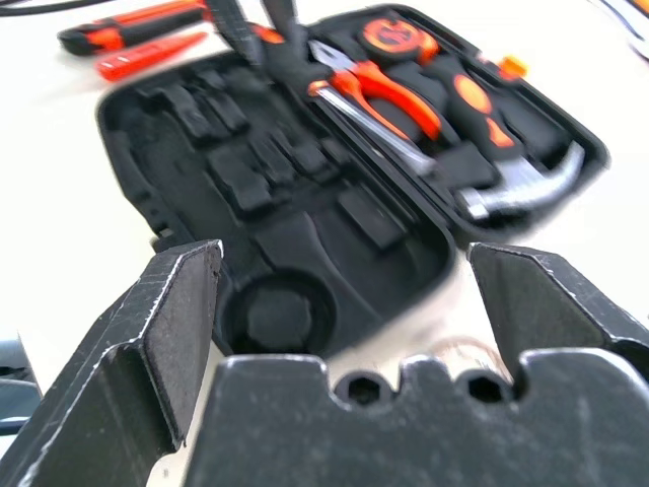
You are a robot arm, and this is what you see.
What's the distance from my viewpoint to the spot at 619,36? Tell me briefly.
I'd estimate 42.0 centimeters.
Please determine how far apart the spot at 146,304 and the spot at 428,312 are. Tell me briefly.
My estimate is 19.1 centimeters.
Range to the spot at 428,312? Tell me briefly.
Roughly 23.1 centimeters from the viewpoint.
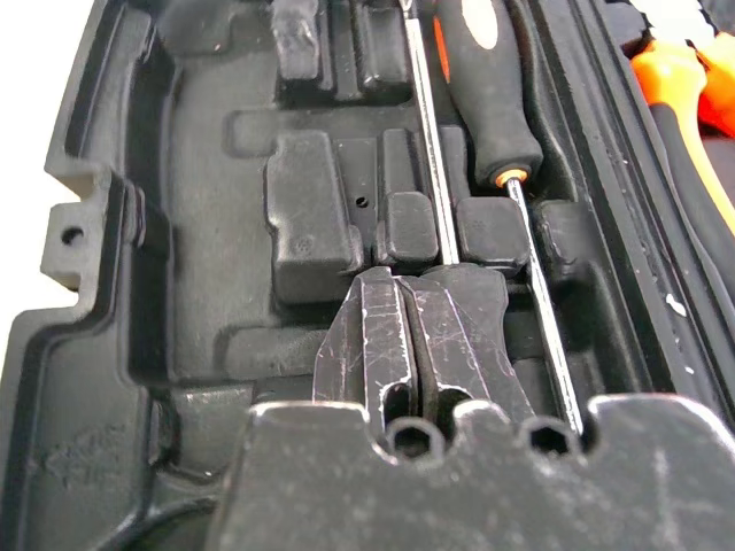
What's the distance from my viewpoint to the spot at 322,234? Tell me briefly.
I'd estimate 11.5 centimeters.
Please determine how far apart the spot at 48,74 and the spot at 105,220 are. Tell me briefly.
My estimate is 9.7 centimeters.
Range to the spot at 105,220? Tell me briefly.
Roughly 10.8 centimeters from the viewpoint.
